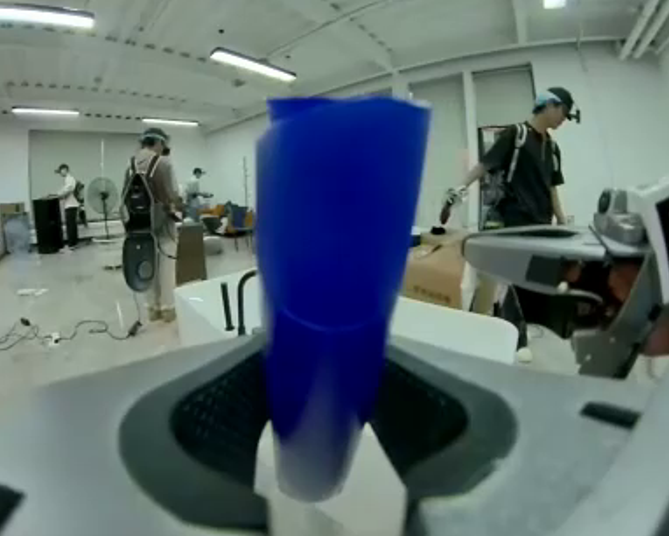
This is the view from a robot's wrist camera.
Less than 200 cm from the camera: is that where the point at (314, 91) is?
no
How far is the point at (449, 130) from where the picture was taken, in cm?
roughly 306.9 cm
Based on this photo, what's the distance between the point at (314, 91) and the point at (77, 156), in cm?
roughly 453.2 cm
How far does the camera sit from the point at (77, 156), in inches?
roughly 129.3 in
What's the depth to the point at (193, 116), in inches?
roughly 161.1 in
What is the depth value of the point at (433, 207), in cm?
roughly 350.6 cm
